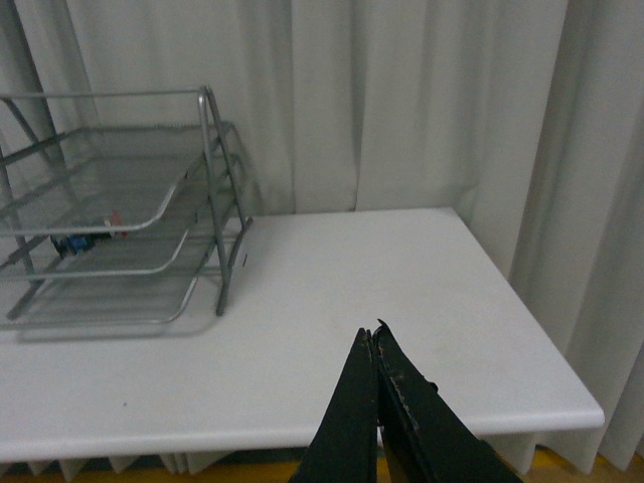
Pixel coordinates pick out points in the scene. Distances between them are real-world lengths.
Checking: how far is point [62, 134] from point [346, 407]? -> Around 0.716 m.
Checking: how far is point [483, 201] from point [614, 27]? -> Around 0.307 m.
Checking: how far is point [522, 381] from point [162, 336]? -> Around 0.409 m.
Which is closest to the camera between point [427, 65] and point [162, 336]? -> Point [162, 336].
